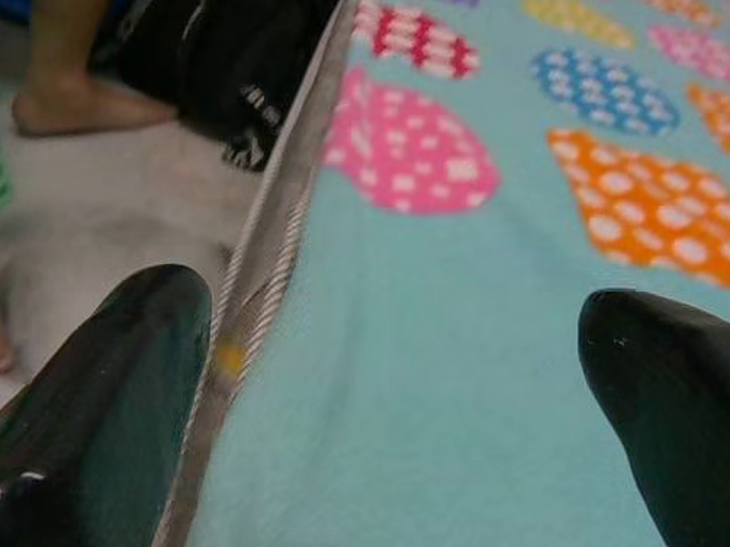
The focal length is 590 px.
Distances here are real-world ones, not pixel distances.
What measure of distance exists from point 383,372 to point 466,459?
44 millimetres

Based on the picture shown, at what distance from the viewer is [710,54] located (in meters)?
0.646

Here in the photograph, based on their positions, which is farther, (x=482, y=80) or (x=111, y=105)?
(x=111, y=105)

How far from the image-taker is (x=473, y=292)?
273 mm

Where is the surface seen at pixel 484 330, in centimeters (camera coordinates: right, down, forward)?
(5.2, 2.4, 25.7)

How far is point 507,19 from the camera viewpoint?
1.850ft

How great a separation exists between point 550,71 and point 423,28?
114 mm

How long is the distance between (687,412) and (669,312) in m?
0.016

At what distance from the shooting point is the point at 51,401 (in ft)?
0.205

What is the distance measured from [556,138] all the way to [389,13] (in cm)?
19.2

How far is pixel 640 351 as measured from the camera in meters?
0.083

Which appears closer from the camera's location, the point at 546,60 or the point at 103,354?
the point at 103,354

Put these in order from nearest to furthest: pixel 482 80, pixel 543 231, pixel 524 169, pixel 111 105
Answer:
1. pixel 543 231
2. pixel 524 169
3. pixel 482 80
4. pixel 111 105

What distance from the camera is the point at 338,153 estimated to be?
318mm

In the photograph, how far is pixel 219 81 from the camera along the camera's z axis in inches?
38.07

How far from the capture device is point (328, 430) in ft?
0.668

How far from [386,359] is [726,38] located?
2.320ft

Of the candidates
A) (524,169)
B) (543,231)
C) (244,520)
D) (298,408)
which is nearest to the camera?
(244,520)

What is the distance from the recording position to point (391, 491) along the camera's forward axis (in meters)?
0.194

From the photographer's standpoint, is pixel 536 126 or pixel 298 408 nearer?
pixel 298 408

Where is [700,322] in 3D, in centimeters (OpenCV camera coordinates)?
(4.5, 0.7, 7.9)

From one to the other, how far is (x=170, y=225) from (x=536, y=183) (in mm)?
632

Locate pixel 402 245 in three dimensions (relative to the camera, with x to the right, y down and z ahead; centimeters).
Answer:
(1.8, -1.3, 28.5)
